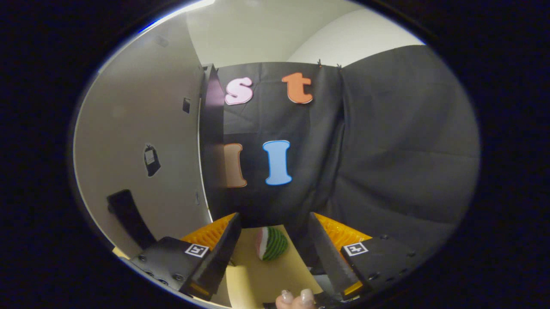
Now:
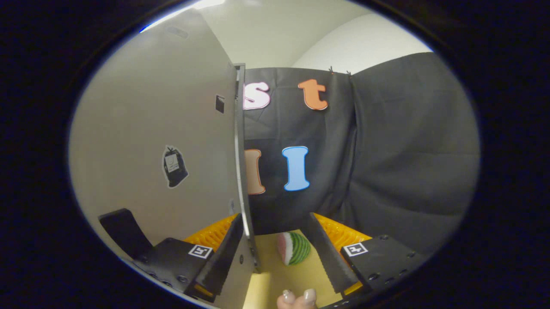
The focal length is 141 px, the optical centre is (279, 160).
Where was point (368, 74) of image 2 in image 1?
[358, 66]
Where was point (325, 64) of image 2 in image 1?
[315, 57]
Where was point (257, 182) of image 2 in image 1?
[238, 175]
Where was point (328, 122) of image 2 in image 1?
[313, 115]
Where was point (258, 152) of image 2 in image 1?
[240, 146]
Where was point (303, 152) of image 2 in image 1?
[284, 146]
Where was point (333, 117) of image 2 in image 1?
[318, 111]
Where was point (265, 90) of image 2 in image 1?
[248, 85]
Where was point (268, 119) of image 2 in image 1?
[250, 114]
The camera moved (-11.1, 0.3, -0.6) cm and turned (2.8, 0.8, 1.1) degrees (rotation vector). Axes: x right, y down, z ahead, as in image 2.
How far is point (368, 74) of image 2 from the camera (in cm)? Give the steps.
Same point in image 1: (358, 66)
Lens distortion: too large to triangulate
Depth by eye ~ 57.0 cm
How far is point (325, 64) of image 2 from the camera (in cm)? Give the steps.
Same point in image 1: (315, 57)
Lens distortion: too large to triangulate
Depth by eye ~ 94.0 cm
